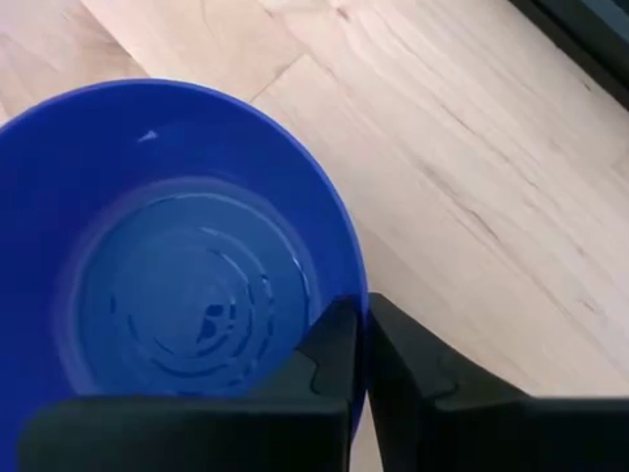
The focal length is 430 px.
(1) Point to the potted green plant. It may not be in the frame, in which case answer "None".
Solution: None
